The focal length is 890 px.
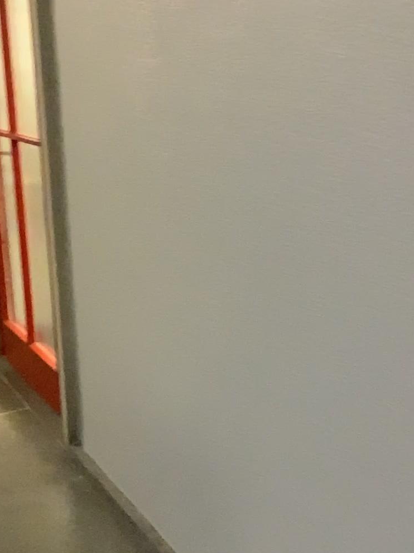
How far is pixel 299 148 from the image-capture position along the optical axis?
1673 millimetres

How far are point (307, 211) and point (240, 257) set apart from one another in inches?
11.5

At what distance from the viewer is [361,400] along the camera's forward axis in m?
1.61

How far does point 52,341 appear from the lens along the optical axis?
11.0ft

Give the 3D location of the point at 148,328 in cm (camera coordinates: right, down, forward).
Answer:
(-16, 14, 245)

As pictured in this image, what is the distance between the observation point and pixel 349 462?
5.51 ft

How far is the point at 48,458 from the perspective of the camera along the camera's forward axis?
322 centimetres

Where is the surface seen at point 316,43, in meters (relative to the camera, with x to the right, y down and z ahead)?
(0.19, -0.41, 1.57)

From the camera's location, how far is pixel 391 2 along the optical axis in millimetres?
1383

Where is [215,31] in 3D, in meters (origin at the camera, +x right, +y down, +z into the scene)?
(0.02, -0.52, 1.88)

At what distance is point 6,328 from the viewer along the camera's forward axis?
4.00 m

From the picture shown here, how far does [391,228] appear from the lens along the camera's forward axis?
1468 millimetres

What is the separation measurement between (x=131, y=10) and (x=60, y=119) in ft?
2.16

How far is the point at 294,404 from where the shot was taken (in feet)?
5.98
